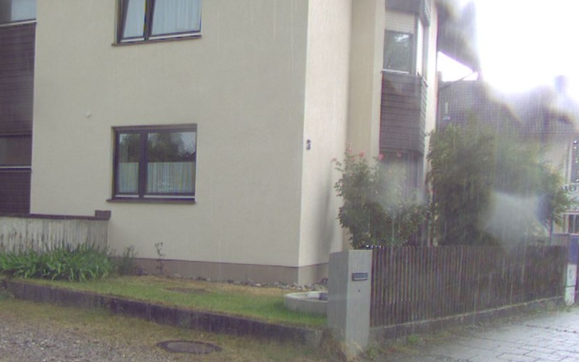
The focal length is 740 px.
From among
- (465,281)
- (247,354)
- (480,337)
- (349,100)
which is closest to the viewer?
(247,354)

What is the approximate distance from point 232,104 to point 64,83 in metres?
3.59

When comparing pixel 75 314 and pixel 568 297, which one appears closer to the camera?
pixel 75 314

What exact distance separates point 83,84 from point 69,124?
82 cm

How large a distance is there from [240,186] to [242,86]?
1.70 meters

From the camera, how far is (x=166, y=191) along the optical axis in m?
16.0

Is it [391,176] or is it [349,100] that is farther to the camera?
[349,100]

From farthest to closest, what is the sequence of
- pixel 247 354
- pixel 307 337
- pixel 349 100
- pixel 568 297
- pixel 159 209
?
pixel 349 100 → pixel 568 297 → pixel 159 209 → pixel 307 337 → pixel 247 354

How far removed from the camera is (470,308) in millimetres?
10923

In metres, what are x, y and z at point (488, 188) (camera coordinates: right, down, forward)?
(4.06, 0.19, 16.96)

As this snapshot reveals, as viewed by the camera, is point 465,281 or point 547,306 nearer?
point 465,281

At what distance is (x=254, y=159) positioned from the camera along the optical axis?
521 inches

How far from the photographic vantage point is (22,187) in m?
14.4

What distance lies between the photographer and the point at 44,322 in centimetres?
852

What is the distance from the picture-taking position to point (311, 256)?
13603 millimetres

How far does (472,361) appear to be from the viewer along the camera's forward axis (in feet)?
27.5

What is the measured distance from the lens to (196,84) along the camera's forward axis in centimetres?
1357

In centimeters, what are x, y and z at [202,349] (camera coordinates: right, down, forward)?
(-88, 168, 756)

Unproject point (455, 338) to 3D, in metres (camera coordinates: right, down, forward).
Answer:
(1.98, 1.87, 9.62)

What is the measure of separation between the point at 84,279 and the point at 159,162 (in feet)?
12.0

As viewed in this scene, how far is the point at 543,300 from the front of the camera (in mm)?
13640

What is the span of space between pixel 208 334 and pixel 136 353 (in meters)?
1.37

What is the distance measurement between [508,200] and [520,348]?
8.46 metres
